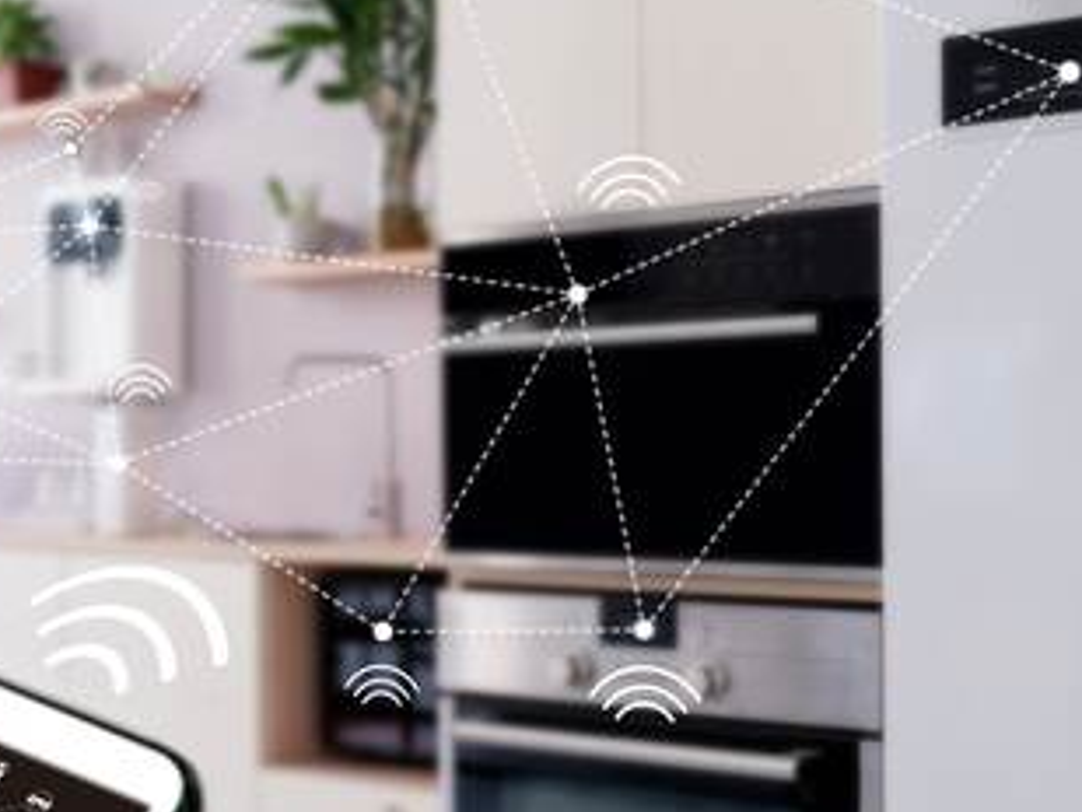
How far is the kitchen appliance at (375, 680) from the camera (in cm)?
253.9
